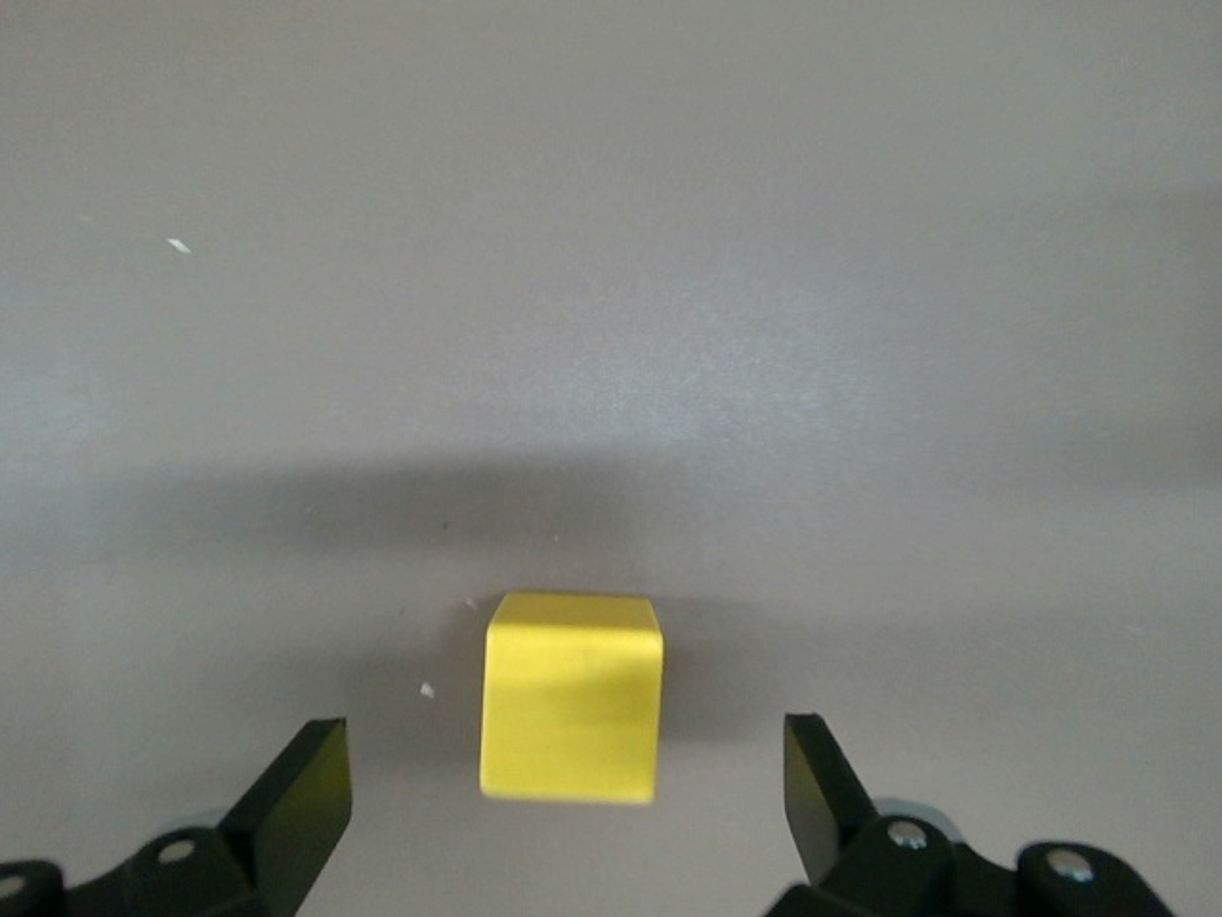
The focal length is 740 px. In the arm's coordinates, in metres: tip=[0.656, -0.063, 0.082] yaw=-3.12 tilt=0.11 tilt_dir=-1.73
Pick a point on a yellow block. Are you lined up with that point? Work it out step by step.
Yellow block: at (575, 660)
Spot straight below the gripper: (573, 672)
Error right in the image ≈ 0.000 m
Error up in the image ≈ 0.004 m
Image right, in the arm's axes = (cos(yaw), sin(yaw)) = (cos(-3.12), sin(-3.12)) = (-1.000, -0.022)
Image up, in the arm's axes = (-sin(yaw), cos(yaw)) = (0.022, -1.000)
Move = error right · image right + error up · image up = 0.000 · (-1.000, -0.022) + 0.004 · (0.022, -1.000) = (0.000, -0.004) m
Goal = tip + move = (0.656, -0.063) + (0.000, -0.004) = (0.656, -0.067) m
Length of the move = √(0.000² + (-0.004)²) = 0.004 m
Lined up (within 0.02 m)? 0.004 < 0.02, so yes
